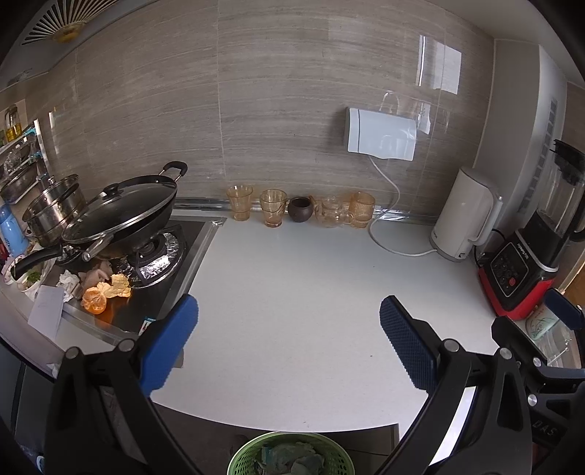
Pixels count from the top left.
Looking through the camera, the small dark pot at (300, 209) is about 61.8 cm away.
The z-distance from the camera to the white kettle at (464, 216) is 46.5 cm.
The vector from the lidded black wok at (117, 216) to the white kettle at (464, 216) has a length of 81.8 cm.
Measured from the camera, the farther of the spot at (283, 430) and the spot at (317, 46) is the spot at (317, 46).
